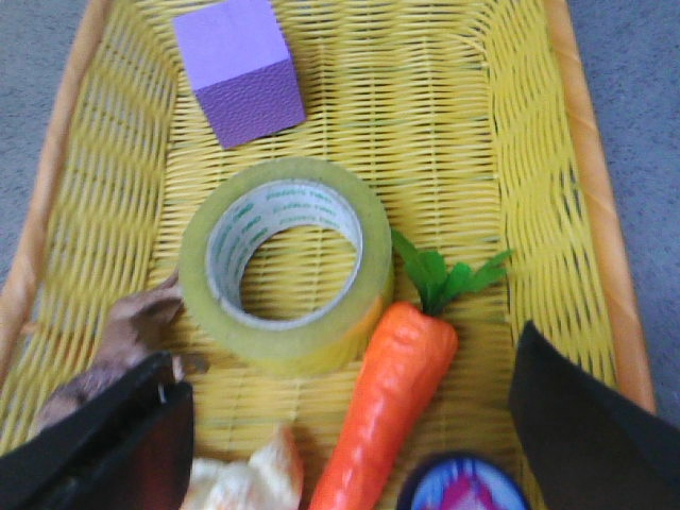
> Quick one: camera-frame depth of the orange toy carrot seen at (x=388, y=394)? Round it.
Approximately 24 cm
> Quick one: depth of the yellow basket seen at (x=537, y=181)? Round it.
Approximately 28 cm
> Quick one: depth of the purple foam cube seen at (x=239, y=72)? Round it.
Approximately 30 cm
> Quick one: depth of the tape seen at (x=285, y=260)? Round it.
Approximately 33 cm
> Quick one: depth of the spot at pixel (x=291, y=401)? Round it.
Approximately 28 cm
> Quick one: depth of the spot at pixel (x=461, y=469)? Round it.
Approximately 19 cm
